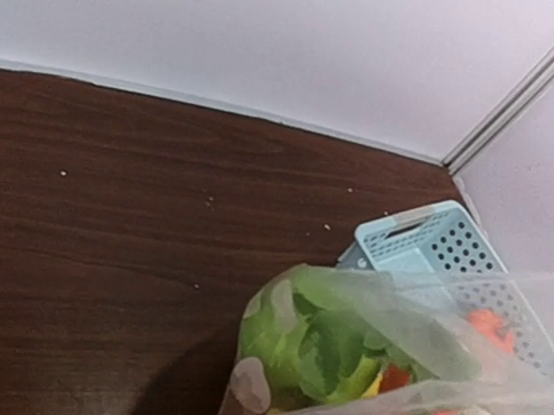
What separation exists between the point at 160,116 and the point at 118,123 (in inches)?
2.11

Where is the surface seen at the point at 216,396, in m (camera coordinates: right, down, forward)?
(-0.045, 0.141, 0.312)

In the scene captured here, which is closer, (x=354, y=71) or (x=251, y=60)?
(x=251, y=60)

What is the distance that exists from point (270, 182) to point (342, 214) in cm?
9.6

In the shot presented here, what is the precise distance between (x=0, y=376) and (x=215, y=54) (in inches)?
15.95

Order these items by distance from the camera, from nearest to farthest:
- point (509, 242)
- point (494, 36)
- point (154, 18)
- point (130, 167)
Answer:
point (130, 167), point (154, 18), point (494, 36), point (509, 242)

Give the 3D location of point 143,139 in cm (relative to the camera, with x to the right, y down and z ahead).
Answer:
(-13.5, -6.9, 43.9)

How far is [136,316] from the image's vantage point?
321 millimetres

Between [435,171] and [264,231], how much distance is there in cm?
40.0

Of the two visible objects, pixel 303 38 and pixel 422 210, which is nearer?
pixel 422 210

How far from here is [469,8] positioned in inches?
20.64

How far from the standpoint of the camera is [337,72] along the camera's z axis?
56.8cm

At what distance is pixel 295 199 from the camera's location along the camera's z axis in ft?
1.631

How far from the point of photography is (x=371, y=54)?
1.821ft

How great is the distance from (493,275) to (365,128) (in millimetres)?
297

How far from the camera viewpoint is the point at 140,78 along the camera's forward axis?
1.641 feet

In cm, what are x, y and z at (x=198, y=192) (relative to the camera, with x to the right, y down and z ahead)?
(-7.6, -1.4, 43.1)

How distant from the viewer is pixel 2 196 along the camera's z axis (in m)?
0.320

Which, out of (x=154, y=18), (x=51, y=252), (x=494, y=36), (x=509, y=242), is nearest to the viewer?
(x=51, y=252)

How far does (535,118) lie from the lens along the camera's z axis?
66.1cm

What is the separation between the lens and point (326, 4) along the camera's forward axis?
481 millimetres

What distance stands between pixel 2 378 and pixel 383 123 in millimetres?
596
